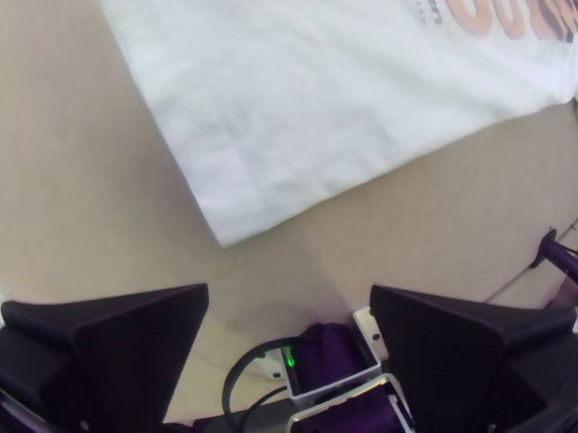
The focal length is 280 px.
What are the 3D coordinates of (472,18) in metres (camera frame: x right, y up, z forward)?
(0.128, 0.139, 0.124)

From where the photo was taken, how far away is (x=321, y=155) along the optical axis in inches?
5.89

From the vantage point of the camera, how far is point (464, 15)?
0.122 m

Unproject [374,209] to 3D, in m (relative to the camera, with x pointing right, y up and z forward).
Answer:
(0.055, 0.005, 0.173)

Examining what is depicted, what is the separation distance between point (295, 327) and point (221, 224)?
0.107 m

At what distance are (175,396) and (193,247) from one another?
190mm

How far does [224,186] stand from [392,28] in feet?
0.433

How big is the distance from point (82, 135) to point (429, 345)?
17.8 cm

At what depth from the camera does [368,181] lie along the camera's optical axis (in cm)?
16.3

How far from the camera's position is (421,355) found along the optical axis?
69 millimetres

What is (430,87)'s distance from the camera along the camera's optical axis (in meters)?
0.143

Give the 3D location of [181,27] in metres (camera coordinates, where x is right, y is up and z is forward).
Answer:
(-0.052, 0.092, 0.104)

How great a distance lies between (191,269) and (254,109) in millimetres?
102

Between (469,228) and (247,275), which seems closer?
(247,275)

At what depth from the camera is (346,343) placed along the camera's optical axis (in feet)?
0.631

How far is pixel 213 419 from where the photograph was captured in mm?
259

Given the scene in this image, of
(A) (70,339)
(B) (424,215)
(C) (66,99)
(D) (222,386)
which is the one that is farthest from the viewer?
(D) (222,386)

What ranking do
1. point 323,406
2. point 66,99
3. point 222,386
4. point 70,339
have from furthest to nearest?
1. point 222,386
2. point 323,406
3. point 66,99
4. point 70,339

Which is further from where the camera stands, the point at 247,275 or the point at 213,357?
the point at 213,357

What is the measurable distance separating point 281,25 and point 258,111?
48 mm

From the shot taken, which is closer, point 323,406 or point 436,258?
point 323,406

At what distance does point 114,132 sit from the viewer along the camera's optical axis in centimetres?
11.8

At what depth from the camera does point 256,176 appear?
14.7cm
